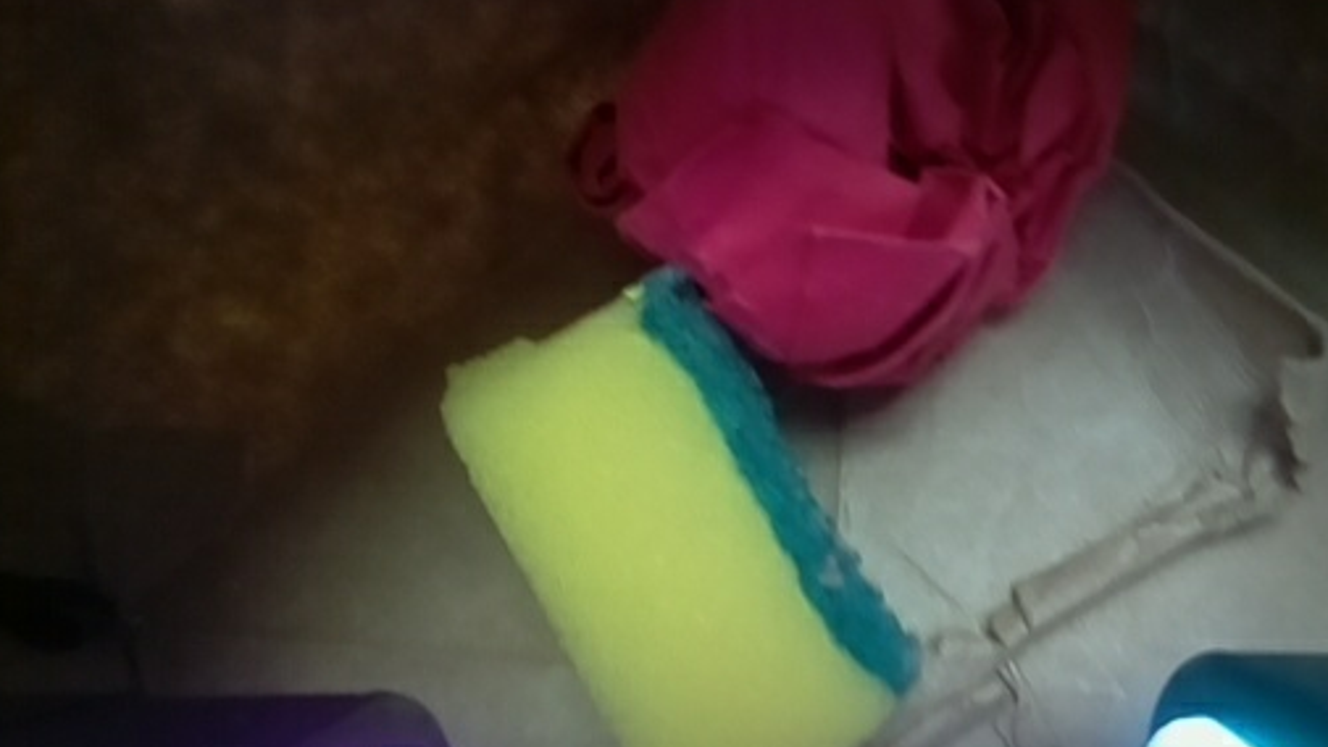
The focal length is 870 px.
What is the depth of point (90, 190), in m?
0.091
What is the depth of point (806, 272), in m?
0.082
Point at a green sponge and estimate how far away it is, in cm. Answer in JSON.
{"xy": [729, 637], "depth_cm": 8.2}
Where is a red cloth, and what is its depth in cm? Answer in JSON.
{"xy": [863, 132], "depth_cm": 7.9}
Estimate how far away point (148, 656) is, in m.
0.119
